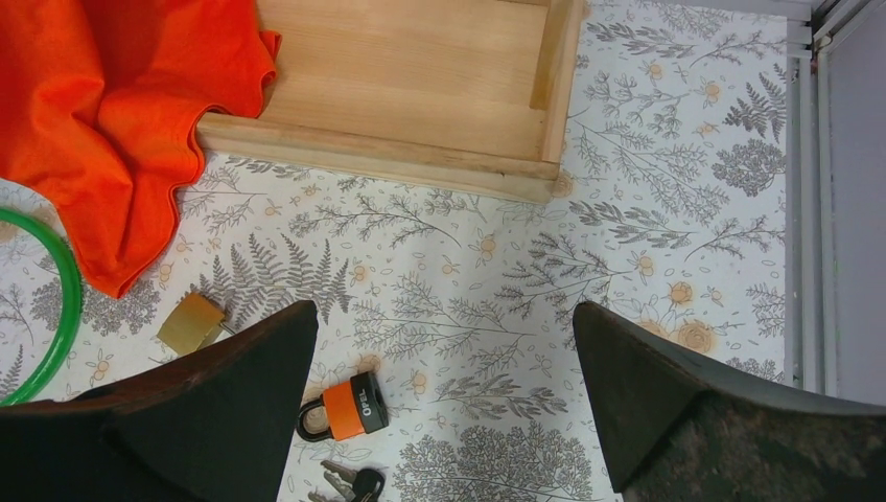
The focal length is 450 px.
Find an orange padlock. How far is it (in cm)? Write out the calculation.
Location: (352, 402)
Opposite edges: (330, 388), (349, 437)
Size in the image = √((349 − 330)² + (437 − 388)²) = 53 px
True size ≈ 4.0 cm
Distance = focal length × true size ÷ size in the image = 450 × 4.0 ÷ 53 = 34.0 cm
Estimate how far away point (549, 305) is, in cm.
38.7
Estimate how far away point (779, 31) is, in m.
0.452
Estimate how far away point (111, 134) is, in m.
0.408
